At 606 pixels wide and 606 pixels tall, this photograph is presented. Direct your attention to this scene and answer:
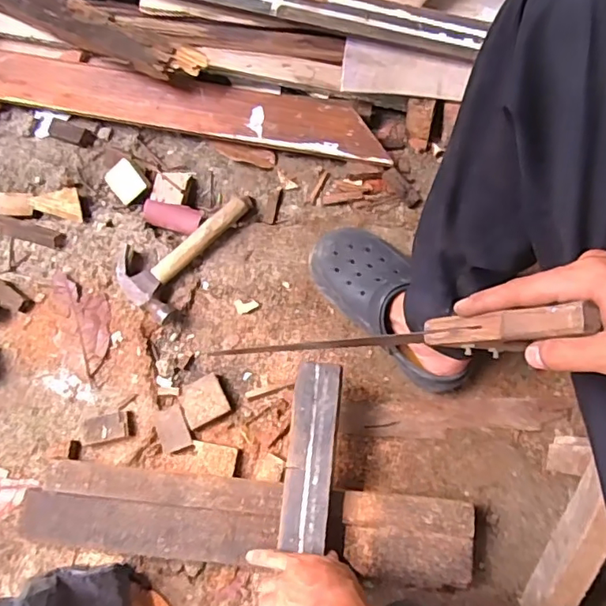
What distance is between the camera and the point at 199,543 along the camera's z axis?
66.9 cm

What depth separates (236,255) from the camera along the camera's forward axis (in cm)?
81.6

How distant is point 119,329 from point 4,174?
0.336m

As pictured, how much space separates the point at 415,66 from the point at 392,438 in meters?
0.557

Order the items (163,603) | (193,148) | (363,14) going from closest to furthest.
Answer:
(163,603) → (363,14) → (193,148)

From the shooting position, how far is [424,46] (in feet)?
2.648

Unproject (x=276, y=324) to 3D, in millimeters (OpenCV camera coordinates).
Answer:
(-37, 31, 793)

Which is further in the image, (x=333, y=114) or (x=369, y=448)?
(x=333, y=114)

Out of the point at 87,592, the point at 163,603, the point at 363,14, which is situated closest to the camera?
the point at 87,592

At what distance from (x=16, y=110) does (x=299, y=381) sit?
669 millimetres

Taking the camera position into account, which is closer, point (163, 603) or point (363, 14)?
point (163, 603)

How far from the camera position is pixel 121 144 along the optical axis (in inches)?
35.06

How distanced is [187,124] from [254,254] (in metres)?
0.231

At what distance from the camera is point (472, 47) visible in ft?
2.611

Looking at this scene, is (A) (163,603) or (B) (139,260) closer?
(A) (163,603)

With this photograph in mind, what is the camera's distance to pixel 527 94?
36.0cm

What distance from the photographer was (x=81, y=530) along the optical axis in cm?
67.7

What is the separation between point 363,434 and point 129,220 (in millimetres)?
480

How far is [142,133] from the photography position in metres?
0.890

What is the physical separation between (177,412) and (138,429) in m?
0.057

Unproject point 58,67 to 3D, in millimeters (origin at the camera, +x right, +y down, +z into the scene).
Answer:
(-386, -374, 875)

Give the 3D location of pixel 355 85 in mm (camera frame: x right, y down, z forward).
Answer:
(82, -332, 820)

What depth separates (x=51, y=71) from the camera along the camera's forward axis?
87.5 cm
